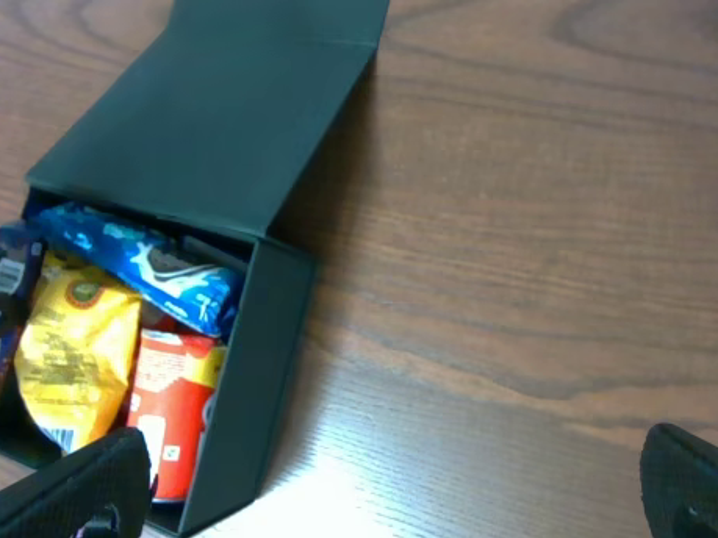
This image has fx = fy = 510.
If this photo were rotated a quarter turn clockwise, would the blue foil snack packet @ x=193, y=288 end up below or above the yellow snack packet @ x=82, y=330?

Below.

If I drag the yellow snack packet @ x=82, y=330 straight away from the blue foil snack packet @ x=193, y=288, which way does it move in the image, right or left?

Left.

